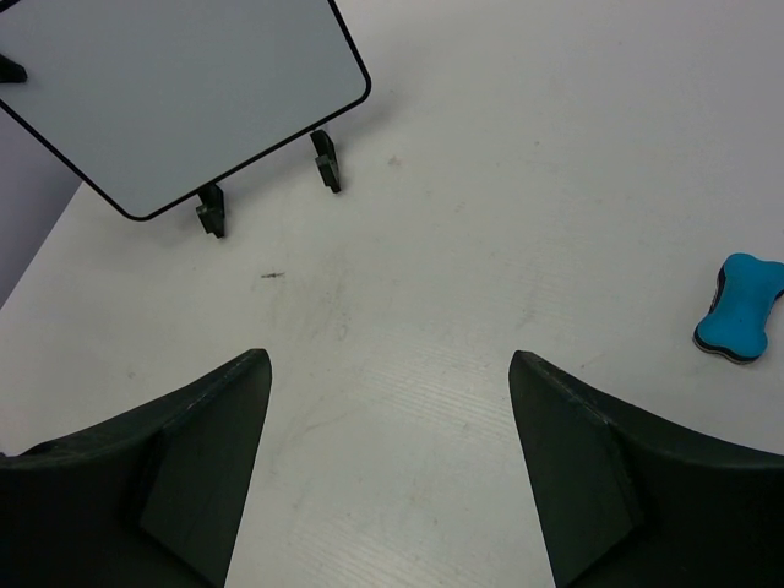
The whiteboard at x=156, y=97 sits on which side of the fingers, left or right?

left

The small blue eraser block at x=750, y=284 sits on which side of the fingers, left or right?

right

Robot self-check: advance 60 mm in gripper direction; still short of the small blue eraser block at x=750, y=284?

Yep.

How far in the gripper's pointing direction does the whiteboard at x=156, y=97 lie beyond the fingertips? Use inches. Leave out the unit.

13.5

